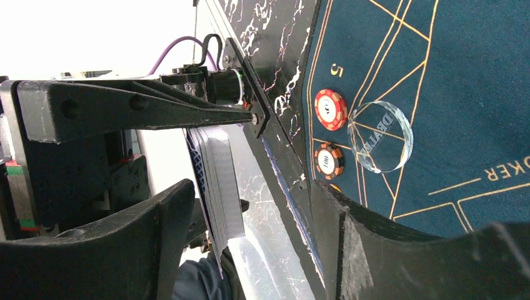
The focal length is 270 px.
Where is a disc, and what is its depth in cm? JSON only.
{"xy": [330, 103], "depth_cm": 27.6}
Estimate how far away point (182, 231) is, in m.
0.129
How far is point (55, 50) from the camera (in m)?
0.668
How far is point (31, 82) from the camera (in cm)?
9.7
